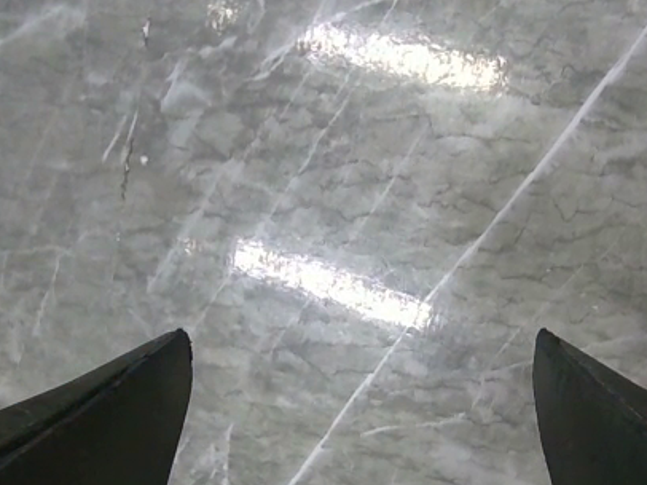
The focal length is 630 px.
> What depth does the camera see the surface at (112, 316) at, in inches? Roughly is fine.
12 inches.
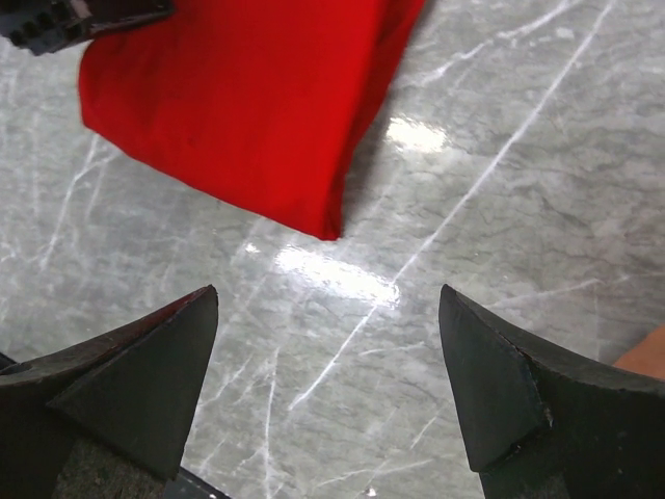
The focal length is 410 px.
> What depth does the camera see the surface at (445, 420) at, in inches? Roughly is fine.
10 inches.
